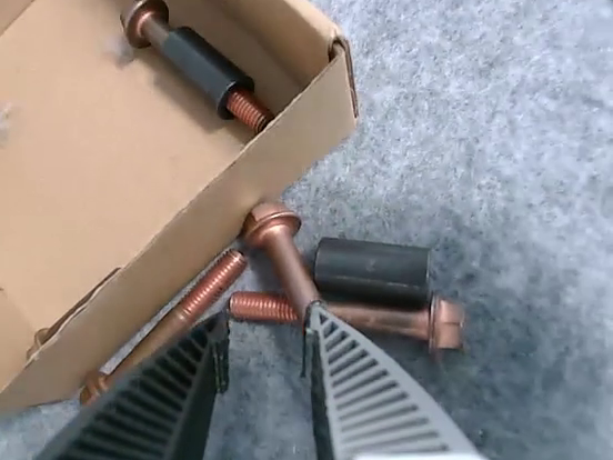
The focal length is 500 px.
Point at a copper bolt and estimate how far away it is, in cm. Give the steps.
Pixel: (231, 265)
Edge pixels: (83, 403), (244, 257)
Size in pixels = √((244 - 83)² + (403 - 257)²) = 217 px
Physical size ≈ 7.5 cm
Distance = focal length · physical size / size in pixels = 500 · 7.5 / 217 = 17.3 cm
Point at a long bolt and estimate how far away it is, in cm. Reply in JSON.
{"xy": [199, 61], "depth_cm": 18.1}
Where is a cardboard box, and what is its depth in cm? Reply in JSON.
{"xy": [71, 228], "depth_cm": 19.8}
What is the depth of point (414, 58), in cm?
17.7
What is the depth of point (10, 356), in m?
0.172
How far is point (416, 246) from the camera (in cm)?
16.4
